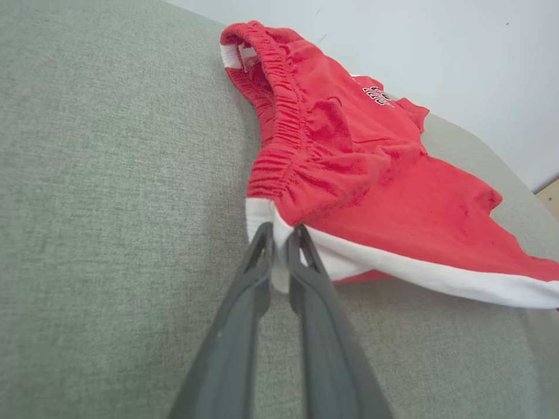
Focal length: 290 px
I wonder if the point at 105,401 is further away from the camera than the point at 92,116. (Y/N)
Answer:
N
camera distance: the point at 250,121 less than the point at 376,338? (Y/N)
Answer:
N
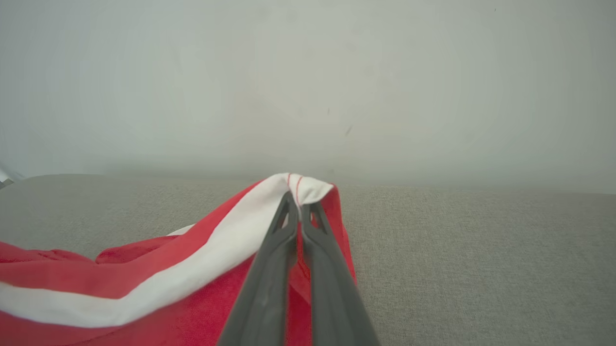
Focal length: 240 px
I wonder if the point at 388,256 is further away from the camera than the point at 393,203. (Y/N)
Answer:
N
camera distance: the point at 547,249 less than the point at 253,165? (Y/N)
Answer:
Y
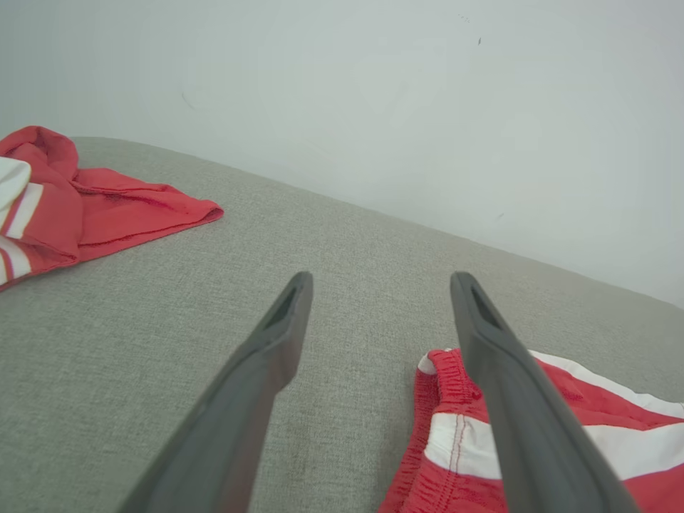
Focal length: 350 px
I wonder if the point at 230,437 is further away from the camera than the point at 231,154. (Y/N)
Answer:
N
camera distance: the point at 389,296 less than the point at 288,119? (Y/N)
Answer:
Y
